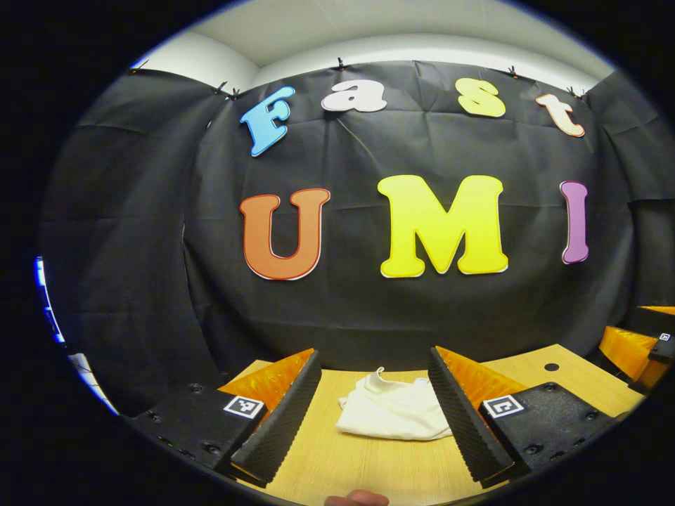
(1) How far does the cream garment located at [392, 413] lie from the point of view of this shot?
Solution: 37.6 centimeters
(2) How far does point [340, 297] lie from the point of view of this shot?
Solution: 51.6 centimeters
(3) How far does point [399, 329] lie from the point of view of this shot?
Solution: 47.9 centimeters
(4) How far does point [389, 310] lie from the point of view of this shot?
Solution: 48.4 centimeters
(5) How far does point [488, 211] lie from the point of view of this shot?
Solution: 42.2 centimeters
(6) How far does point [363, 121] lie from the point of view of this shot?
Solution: 50.6 centimeters
